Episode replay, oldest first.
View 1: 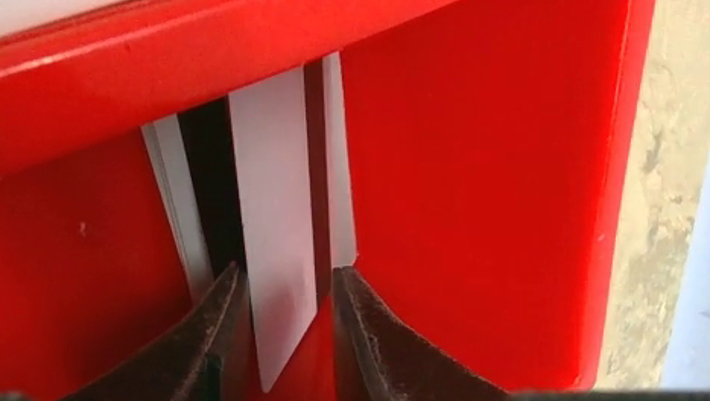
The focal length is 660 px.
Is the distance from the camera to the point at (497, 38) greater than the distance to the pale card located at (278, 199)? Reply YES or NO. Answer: NO
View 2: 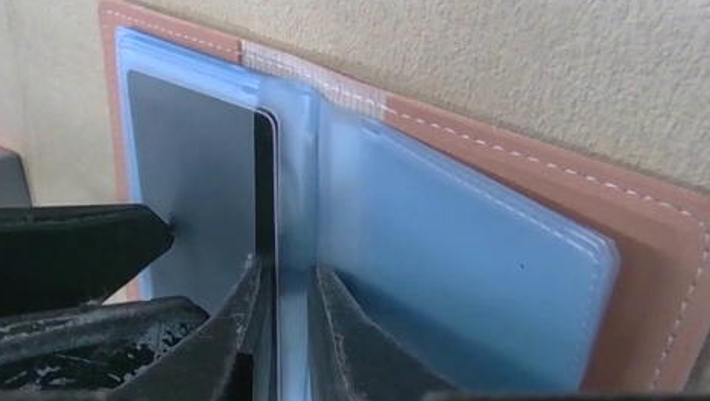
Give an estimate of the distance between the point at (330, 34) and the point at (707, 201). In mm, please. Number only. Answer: 72
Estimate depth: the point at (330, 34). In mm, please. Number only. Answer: 130
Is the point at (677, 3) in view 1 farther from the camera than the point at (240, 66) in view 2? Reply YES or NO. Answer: YES
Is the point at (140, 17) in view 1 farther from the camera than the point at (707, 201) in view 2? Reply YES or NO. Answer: NO
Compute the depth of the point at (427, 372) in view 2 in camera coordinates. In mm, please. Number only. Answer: 85
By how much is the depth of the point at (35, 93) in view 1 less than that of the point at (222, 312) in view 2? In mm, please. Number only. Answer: 58
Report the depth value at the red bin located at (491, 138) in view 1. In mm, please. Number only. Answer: 147
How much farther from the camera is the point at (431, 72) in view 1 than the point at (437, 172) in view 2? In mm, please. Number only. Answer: 32
